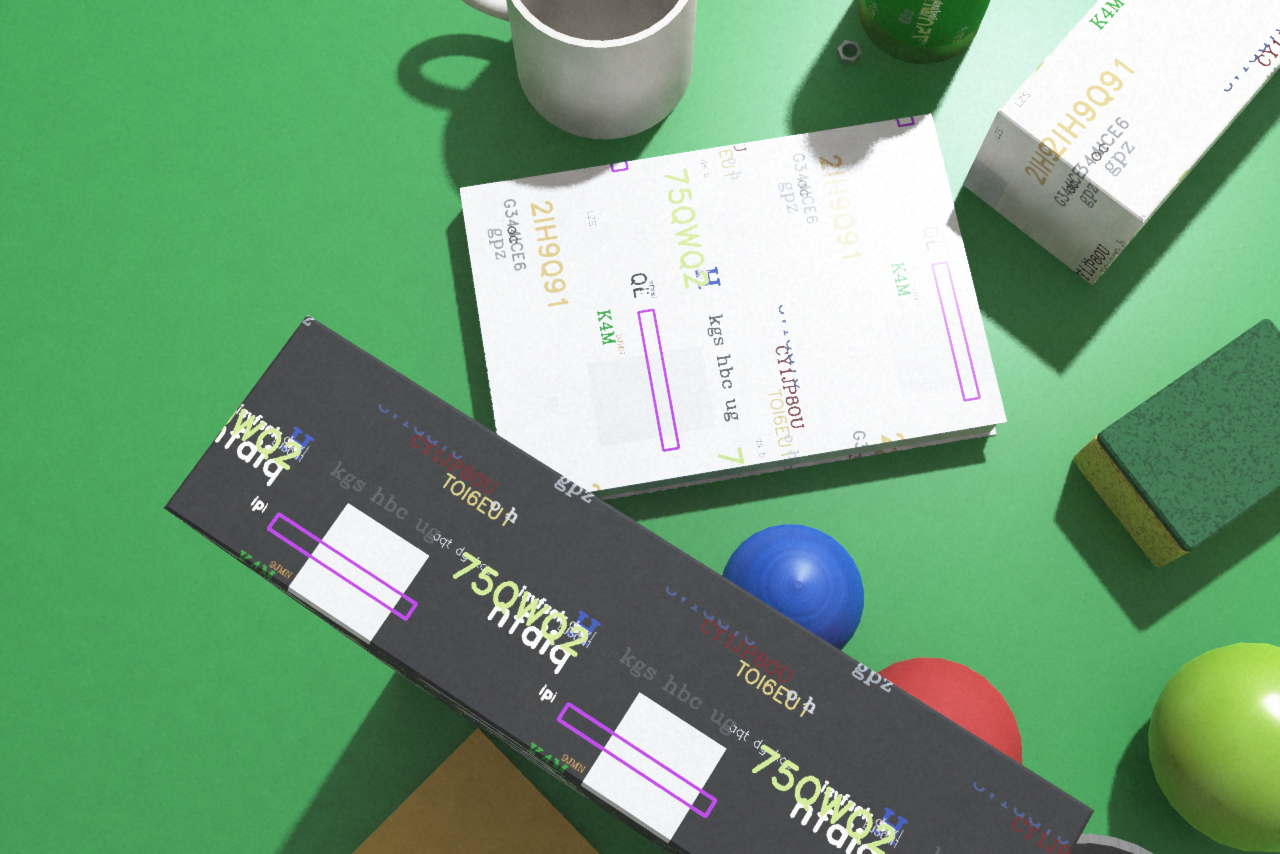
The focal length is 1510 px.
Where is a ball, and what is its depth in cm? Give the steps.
Pixel: (802, 579)
Edges: (747, 538), (862, 610)
Size in the image = √((862 - 747)² + (610 - 538)²) = 136 px
Physical size ≈ 5.2 cm
Distance = focal length × physical size / size in the image = 1510 × 5.2 / 136 = 57.7 cm
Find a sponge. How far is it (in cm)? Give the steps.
Pixel: (1194, 449)
Edges: (1168, 385), (1254, 505)
Size in the image = √((1254 - 1168)² + (505 - 385)²) = 148 px
Physical size ≈ 5.7 cm
Distance = focal length × physical size / size in the image = 1510 × 5.7 / 148 = 58.2 cm
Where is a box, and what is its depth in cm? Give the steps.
Pixel: (588, 631)
Edges: (556, 777), (694, 558)
Size in the image = √((694 - 556)² + (777 - 558)²) = 259 px
Physical size ≈ 5.2 cm
Distance = focal length × physical size / size in the image = 1510 × 5.2 / 259 = 30.3 cm
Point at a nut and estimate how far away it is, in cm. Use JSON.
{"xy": [848, 59], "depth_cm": 68.2}
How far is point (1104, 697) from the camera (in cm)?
61.1
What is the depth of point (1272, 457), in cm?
59.5
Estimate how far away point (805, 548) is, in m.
0.574
